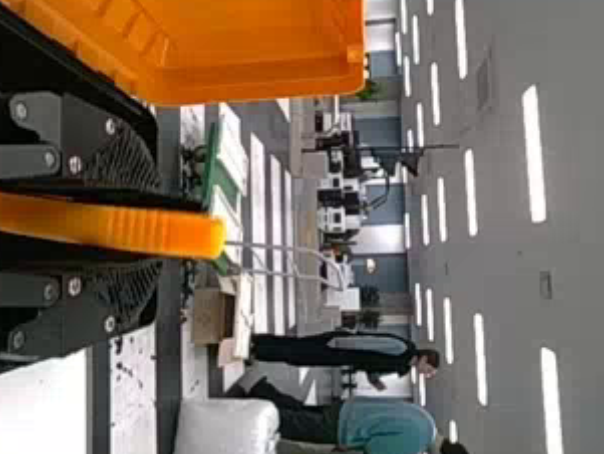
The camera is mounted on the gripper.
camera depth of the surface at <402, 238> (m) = 13.09
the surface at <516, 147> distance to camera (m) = 4.74
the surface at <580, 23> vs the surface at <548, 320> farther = surface at <548, 320>
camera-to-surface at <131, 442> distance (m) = 1.95
